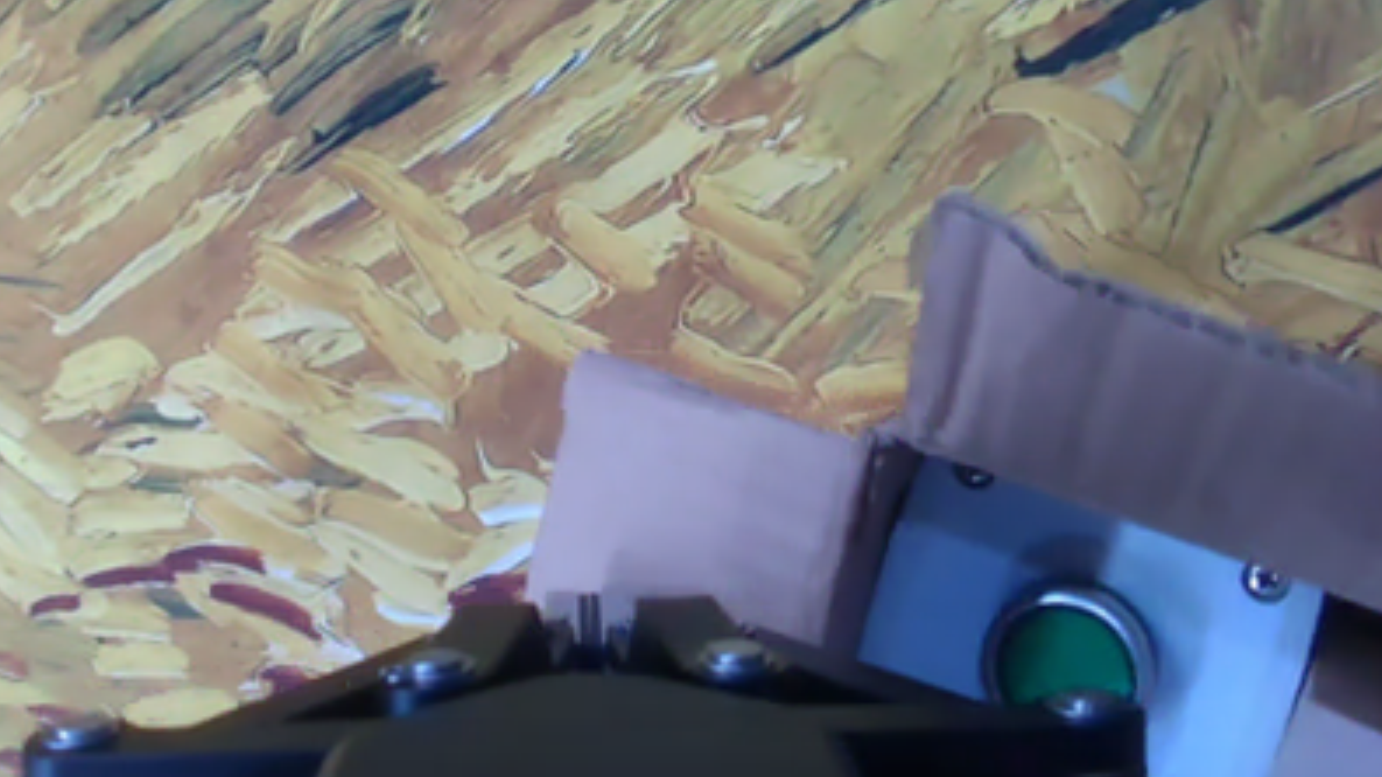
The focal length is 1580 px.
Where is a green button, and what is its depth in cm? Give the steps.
Pixel: (1065, 652)
Opposite edges: (998, 656), (1127, 651)
Size in pixels = √((1127 - 998)² + (656 - 651)²) = 129 px
Physical size ≈ 2.2 cm
Distance from the camera = focal length · physical size / size in pixels = 1580 · 2.2 / 129 = 26.9 cm
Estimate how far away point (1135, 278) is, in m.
0.362
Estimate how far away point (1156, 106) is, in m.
0.361
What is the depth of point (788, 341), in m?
0.387
